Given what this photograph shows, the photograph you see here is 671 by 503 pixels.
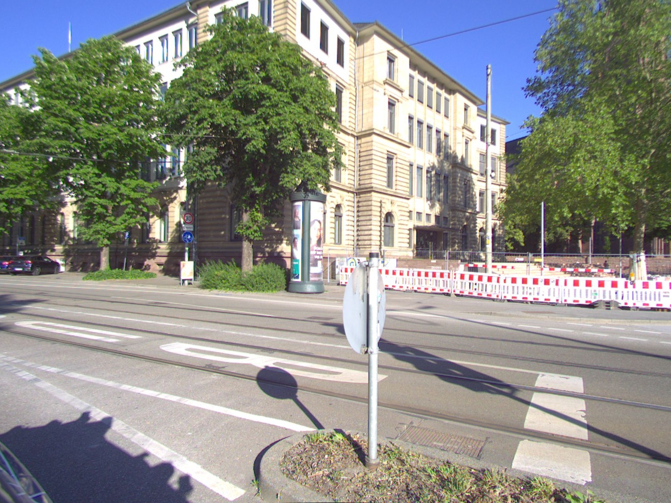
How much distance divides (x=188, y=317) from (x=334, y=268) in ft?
56.8

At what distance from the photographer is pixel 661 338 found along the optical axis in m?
8.49

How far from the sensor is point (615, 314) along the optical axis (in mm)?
12889

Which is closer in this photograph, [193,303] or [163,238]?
[193,303]

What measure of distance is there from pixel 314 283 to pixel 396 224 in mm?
18594

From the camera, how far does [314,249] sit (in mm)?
18375

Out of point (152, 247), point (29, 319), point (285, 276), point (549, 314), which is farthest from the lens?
point (152, 247)

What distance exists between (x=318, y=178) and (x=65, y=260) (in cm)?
3158

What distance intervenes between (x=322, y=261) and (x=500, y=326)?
10050 millimetres

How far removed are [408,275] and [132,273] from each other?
18.2 metres

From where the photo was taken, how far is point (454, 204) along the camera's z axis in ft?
144

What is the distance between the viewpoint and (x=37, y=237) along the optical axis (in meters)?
41.3

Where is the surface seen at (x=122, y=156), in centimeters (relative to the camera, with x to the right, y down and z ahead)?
(-1363, -589, 2671)

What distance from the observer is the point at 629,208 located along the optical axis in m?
24.8

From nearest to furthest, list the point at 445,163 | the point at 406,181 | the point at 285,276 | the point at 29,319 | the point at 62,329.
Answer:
the point at 62,329
the point at 29,319
the point at 285,276
the point at 406,181
the point at 445,163

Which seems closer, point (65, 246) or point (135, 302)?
point (135, 302)

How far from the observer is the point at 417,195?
39.5 m

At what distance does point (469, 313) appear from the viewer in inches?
506

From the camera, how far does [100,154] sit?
27.8 m

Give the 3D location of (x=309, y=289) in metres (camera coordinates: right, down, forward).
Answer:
(-1.12, 1.60, 18.16)

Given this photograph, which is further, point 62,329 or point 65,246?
point 65,246

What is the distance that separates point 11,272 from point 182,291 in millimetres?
19448

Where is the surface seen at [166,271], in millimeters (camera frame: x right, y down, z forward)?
(-12647, 1443, 31271)
